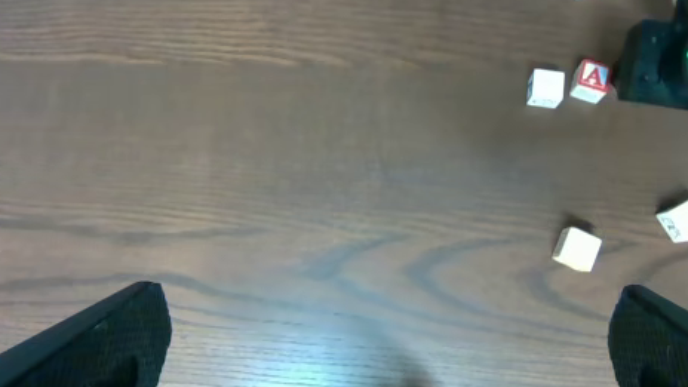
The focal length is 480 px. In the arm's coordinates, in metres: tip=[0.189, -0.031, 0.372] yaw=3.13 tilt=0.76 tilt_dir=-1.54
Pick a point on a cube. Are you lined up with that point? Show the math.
Cube: pixel (685, 220)
Going straight down, the gripper lands at: (399, 291)
Offset right in the image ≈ 0.260 m
Offset up in the image ≈ 0.064 m
Image right, in the arm's axes = (cos(yaw), sin(yaw)) = (cos(3.13), sin(3.13)) = (-1.000, 0.012)
Image up, in the arm's axes = (-sin(yaw), cos(yaw)) = (-0.012, -1.000)
Move = offset right × image right + offset up × image up = 0.260 × (-1.000, 0.012) + 0.064 × (-0.012, -1.000) = (-0.261, -0.061) m
New position = tip + move = (0.189, -0.031) + (-0.261, -0.061) = (-0.072, -0.092) m
Distance to move = √((-0.261)² + (-0.061)²) = 0.268 m
Lined up (within 0.02 m)? 0.268 ≥ 0.02, so no
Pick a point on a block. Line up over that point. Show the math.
Block: pixel (580, 243)
Going straight down, the gripper lands at: (399, 291)
Offset right in the image ≈ 0.164 m
Offset up in the image ≈ 0.043 m
Image right, in the arm's axes = (cos(yaw), sin(yaw)) = (cos(3.13), sin(3.13)) = (-1.000, 0.012)
Image up, in the arm's axes = (-sin(yaw), cos(yaw)) = (-0.012, -1.000)
Move = offset right × image right + offset up × image up = 0.164 × (-1.000, 0.012) + 0.043 × (-0.012, -1.000) = (-0.165, -0.041) m
New position = tip + move = (0.189, -0.031) + (-0.165, -0.041) = (0.024, -0.072) m
Distance to move = √((-0.165)² + (-0.041)²) = 0.170 m
Already lined up (within 0.02 m)? 0.170 ≥ 0.02, so no
